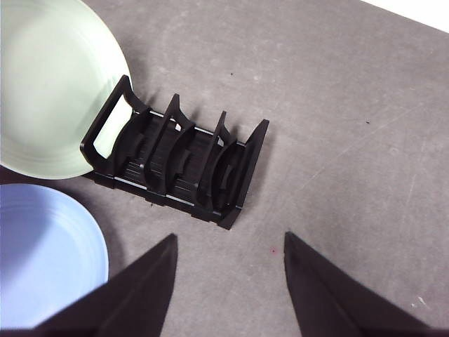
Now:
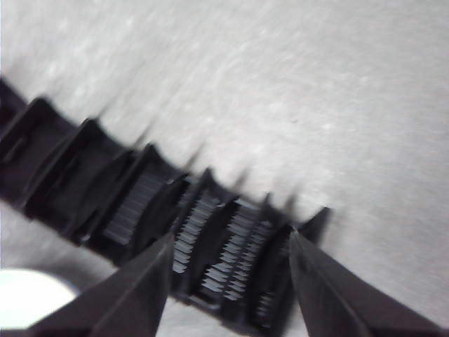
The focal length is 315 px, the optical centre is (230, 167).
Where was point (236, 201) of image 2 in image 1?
[195, 127]
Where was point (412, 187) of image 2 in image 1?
[315, 119]
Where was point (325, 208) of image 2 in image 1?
[263, 120]
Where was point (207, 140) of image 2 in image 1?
[162, 86]
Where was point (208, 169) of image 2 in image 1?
[177, 95]
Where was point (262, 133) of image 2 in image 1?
[207, 81]
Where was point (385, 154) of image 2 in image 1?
[297, 98]
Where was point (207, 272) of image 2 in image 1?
[176, 180]
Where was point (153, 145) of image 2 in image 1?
[128, 77]
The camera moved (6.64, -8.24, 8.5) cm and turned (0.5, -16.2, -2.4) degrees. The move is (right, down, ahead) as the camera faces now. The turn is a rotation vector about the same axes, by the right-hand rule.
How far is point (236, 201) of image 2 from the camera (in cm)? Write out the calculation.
In image 1: (195, 127)
Lens distortion: small
With the camera's turn undone = (195, 127) rotated by (-0.5, 16.2, 2.4) degrees = (286, 130)
Parallax in y = 130 − 201 = -71 px
Pixels from centre = 130 − 167 = -37 px
Depth = (focal length × move down − pixels from centre × move ahead) ÷ parallax = (315 × (-8.24) − (-37) × 8.5) ÷ (-71) = (-2595.6 − (-314.5)) ÷ (-71) = -2281.1 ÷ (-71) = 32.1 cm
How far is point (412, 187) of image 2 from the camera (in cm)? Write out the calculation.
In image 1: (315, 119)
Lens distortion: small
With the camera's turn undone = (315, 119) rotated by (-0.5, 16.2, 2.4) degrees = (424, 122)
Parallax in y = 122 − 187 = -65 px
Pixels from centre = 122 − 167 = -45 px
Depth = (focal length × move down − pixels from centre × move ahead) ÷ parallax = (315 × (-8.24) − (-45) × 8.5) ÷ (-65) = (-2595.6 − (-382.5)) ÷ (-65) = -2213.1 ÷ (-65) = 34.0 cm
